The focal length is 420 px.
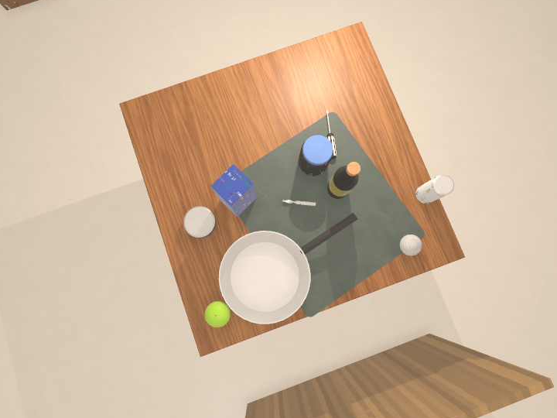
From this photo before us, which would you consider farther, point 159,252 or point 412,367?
point 159,252

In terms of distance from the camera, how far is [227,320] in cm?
108.1

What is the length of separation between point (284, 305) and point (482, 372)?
0.57 meters

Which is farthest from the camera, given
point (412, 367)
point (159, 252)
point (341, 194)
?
point (159, 252)

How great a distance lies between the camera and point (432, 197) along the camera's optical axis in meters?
1.10

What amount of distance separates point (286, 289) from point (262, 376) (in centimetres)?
72.0

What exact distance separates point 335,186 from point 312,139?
5.25 inches

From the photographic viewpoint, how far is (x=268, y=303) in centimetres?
112.7

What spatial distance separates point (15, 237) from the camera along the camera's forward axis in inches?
68.90

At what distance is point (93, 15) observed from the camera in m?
1.91

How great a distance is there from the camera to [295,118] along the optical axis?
1213mm

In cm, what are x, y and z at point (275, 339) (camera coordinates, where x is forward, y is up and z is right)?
(171.0, -52.8, -1.4)

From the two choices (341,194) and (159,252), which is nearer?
(341,194)

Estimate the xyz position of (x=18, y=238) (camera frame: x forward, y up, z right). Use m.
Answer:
(1.749, -0.126, -1.094)

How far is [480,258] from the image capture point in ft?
5.83

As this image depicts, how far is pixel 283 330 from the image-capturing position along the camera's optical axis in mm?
1715

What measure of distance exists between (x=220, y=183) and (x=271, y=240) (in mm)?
246
